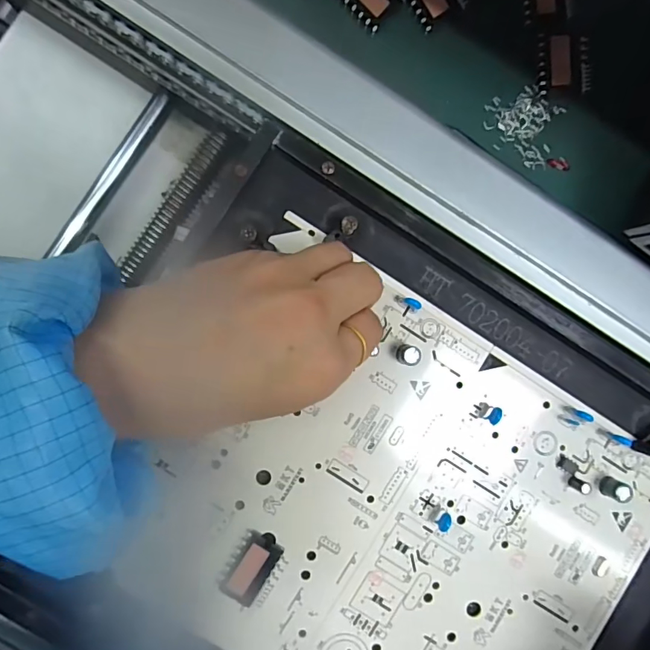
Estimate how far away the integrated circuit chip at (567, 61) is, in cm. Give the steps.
Endpoints: (564, 33), (564, 95)
Actual size: about 3.3 cm
Size in the image = 95 - 33 = 62 px
Focal length: about 470 px
Depth = focal length * actual size / size in the image = 470 * 3.3 / 62 = 25.0 cm
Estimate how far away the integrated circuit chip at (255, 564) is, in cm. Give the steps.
Endpoints: (272, 533), (232, 598)
Actual size: about 3.9 cm
Size in the image = sqrt((272 - 232)^2 + (598 - 533)^2) = 76 px
Depth = focal length * actual size / size in the image = 470 * 3.9 / 76 = 24.1 cm
